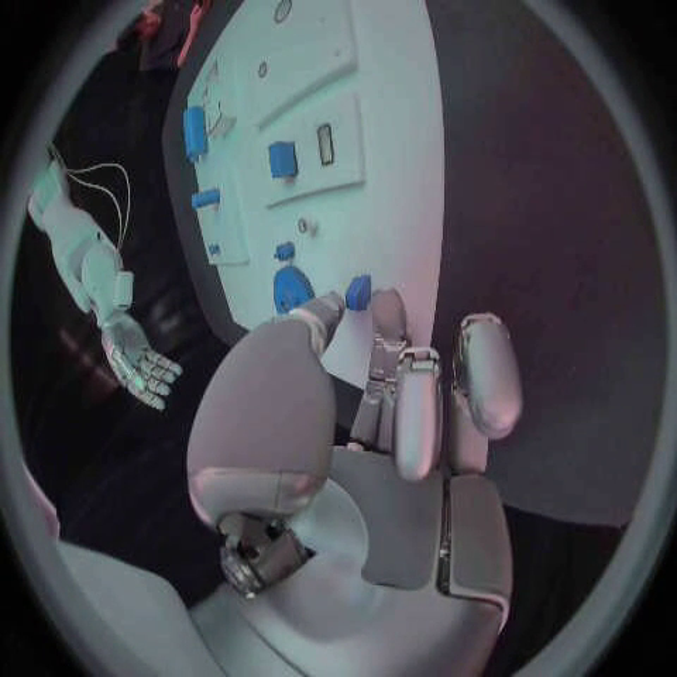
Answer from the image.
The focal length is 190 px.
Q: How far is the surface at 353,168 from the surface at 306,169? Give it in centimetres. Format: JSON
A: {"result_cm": 4.1}
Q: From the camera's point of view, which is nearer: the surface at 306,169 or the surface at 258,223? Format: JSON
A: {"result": "surface at 306,169"}
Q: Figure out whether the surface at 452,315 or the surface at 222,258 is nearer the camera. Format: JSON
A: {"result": "surface at 452,315"}
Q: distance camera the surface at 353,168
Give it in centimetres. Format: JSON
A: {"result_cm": 10.6}
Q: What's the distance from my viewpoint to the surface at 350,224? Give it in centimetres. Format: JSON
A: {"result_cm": 13.2}
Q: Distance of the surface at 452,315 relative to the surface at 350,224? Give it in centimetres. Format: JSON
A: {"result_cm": 8.9}
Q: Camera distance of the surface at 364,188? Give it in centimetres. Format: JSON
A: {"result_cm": 11.3}
